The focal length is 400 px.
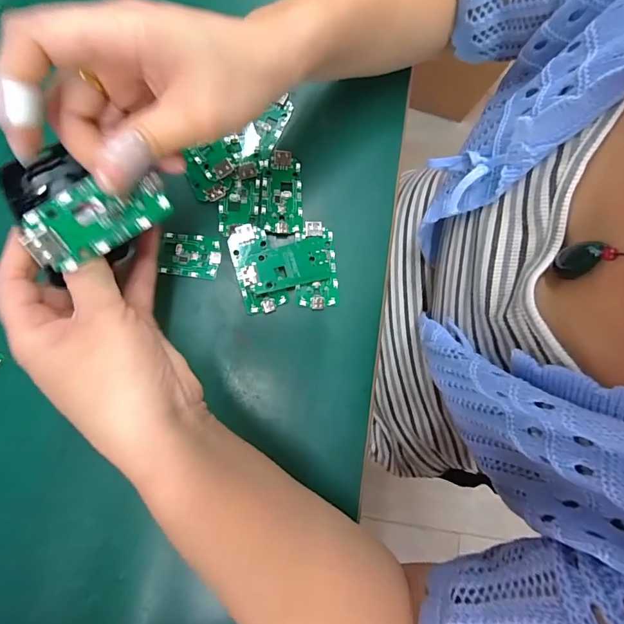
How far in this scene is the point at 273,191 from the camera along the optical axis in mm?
293

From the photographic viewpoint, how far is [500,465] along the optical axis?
0.836ft

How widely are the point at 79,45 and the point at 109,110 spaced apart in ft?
0.140

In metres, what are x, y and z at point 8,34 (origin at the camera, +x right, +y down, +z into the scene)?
(-0.106, -0.096, 0.122)

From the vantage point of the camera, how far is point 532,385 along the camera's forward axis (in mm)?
198

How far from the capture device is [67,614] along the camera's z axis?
257 mm

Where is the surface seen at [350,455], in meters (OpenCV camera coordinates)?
(0.025, 0.096, 0.293)

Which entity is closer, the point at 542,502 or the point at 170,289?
the point at 542,502

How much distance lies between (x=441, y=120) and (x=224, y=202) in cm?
105.6

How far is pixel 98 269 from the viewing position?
17.8 cm

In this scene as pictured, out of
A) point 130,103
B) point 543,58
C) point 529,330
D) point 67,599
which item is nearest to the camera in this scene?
point 130,103

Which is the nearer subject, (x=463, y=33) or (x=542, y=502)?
(x=542, y=502)

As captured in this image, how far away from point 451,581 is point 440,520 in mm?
956

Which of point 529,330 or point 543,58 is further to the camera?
point 543,58

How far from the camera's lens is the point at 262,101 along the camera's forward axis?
172mm

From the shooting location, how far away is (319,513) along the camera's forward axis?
0.762 feet

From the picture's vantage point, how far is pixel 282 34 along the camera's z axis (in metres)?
0.169

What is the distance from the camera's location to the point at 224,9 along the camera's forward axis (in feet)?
1.041

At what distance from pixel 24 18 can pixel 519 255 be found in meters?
0.249

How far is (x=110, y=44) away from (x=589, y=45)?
22.2cm

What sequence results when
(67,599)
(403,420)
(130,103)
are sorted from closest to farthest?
(130,103) < (67,599) < (403,420)

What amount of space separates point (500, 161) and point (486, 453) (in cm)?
17.6

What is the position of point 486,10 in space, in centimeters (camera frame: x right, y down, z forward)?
(11.0, -19.3, 24.1)
